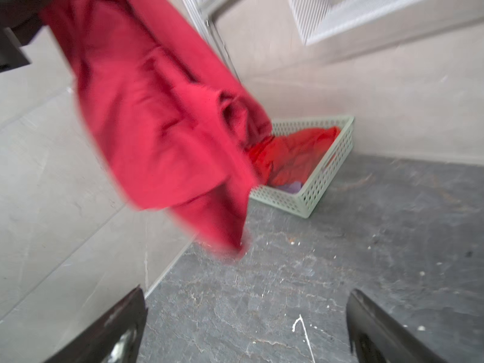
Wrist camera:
In the pointing direction, the distance still to close between the jaws and the pale green basket located at x=324, y=184 is 13.5 inches.
Measured against the claw, the pale green basket located at x=324, y=184 lies right.
